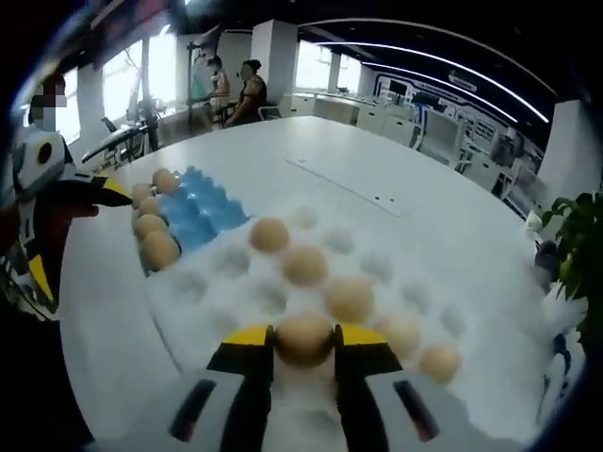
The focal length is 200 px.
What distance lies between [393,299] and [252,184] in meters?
0.310

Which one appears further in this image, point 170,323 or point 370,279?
point 370,279

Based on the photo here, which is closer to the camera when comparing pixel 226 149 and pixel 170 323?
pixel 170 323

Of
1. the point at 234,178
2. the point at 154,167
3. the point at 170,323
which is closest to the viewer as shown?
the point at 170,323

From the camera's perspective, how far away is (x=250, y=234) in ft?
0.696

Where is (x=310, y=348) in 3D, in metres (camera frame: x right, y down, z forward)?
(0.003, 0.064, 0.096)

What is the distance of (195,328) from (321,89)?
6.432 metres

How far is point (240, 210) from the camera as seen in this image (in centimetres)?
25.6

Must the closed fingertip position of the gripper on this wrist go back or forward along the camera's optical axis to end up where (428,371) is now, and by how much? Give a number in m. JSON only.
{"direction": "back", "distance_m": 0.021}

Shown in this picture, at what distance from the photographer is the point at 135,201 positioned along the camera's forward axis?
225mm

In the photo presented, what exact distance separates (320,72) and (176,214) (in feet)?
20.756

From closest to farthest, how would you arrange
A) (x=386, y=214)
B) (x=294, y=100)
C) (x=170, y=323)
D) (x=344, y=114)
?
(x=170, y=323) → (x=386, y=214) → (x=294, y=100) → (x=344, y=114)

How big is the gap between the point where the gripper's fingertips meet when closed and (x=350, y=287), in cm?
4.1

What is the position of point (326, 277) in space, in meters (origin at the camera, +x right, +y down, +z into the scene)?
(0.020, 0.040, 0.176)

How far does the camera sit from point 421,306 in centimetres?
16.2

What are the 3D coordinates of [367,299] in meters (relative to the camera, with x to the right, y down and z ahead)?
(0.052, 0.055, 0.150)

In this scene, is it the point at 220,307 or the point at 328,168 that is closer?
the point at 220,307

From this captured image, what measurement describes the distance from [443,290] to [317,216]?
181 millimetres

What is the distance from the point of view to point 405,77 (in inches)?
173.86

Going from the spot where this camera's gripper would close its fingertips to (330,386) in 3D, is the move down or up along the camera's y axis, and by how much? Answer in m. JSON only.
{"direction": "down", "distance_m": 0.053}

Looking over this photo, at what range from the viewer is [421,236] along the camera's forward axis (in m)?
0.290

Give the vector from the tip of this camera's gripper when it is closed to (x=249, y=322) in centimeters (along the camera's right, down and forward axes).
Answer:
(-5.5, 1.6, 1.5)

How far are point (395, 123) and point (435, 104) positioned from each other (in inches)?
136.29

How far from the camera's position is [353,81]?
204.39 inches

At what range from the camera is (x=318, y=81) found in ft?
14.953

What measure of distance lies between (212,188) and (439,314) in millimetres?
351

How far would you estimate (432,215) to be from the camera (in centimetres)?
34.4
